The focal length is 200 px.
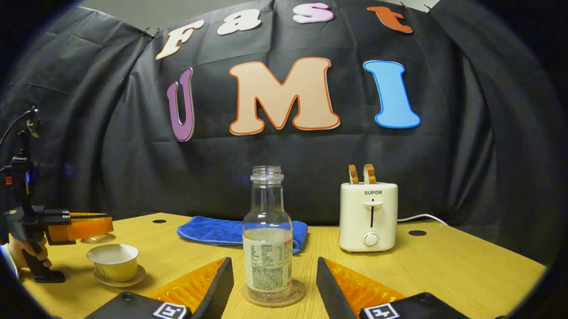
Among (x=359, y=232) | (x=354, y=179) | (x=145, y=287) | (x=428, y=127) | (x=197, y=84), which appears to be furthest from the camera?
(x=197, y=84)

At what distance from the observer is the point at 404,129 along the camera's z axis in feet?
1.898

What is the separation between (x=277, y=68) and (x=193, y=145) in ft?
1.613

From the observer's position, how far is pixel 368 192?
0.374 metres

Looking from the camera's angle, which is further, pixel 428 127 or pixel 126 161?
pixel 126 161

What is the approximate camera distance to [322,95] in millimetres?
653

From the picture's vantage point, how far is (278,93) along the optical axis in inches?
27.08

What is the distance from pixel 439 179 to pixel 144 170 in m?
1.322

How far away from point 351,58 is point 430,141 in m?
0.454

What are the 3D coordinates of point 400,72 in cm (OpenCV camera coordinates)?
(44.4, -39.2, 59.0)

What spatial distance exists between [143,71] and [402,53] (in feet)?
4.757

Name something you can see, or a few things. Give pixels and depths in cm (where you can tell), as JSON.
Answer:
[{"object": "clear water bottle", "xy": [267, 239]}, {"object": "white toaster", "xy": [369, 217], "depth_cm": 36.8}, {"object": "wooden table", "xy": [440, 270]}, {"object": "folded blue towel", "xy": [230, 231], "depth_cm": 47.4}, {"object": "open teacup", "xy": [113, 260]}, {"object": "round coaster", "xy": [274, 298], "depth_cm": 19.8}]

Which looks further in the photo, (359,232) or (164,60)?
(164,60)

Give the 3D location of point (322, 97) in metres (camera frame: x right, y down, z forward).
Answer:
(0.136, -0.249, 0.652)

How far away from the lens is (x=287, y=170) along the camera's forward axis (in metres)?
0.668

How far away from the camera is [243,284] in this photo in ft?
0.808

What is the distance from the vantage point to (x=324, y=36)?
26.69 inches

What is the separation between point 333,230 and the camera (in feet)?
1.910
